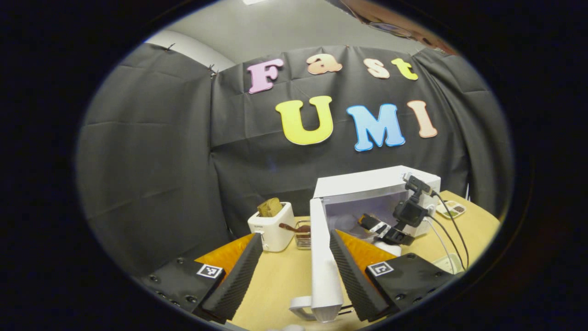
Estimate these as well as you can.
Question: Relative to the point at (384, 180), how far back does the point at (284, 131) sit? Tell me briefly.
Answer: The gap is 41.5 cm.

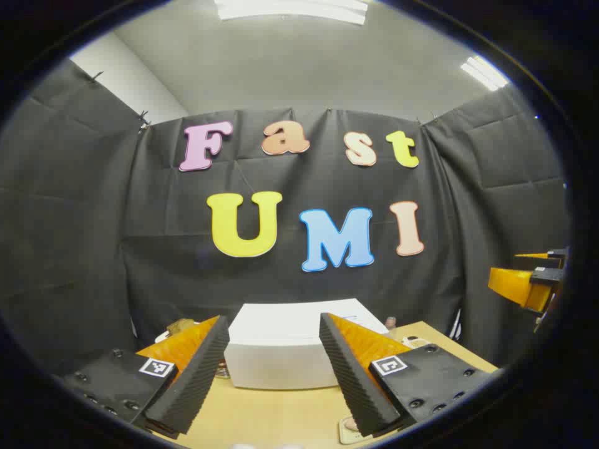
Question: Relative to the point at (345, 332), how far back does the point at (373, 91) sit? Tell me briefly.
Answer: The gap is 177.7 cm.

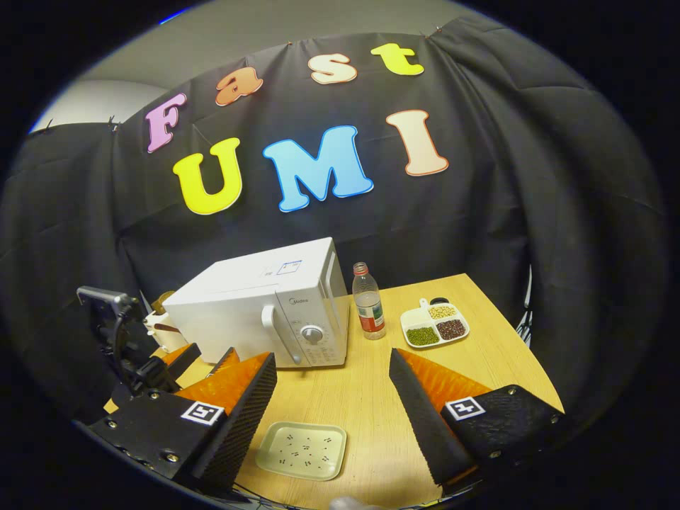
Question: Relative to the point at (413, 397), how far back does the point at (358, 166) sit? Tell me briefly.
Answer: The gap is 63.8 cm.

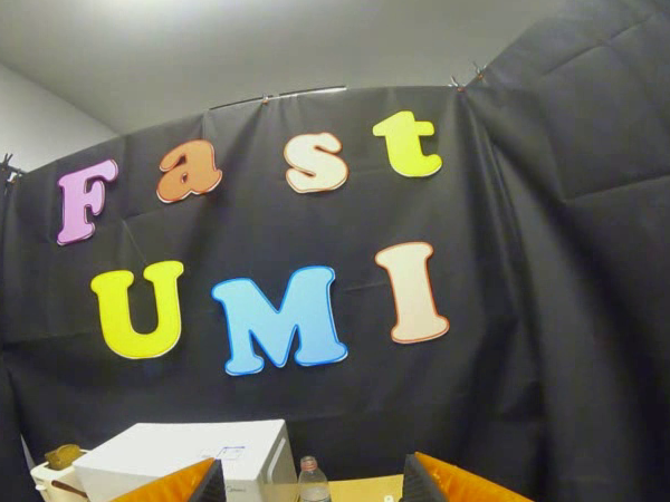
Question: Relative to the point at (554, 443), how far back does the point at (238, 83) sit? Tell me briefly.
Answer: The gap is 171.5 cm.

